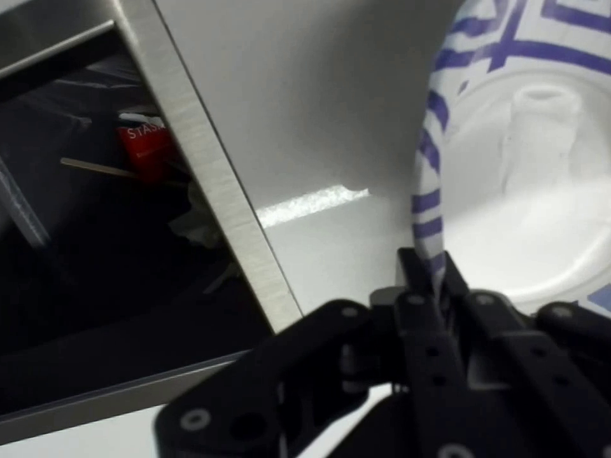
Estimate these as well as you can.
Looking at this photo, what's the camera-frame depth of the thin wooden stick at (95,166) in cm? 49.6
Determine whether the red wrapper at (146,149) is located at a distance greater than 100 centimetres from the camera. no
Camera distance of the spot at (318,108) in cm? 18.2
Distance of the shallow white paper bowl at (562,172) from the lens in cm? 17.8
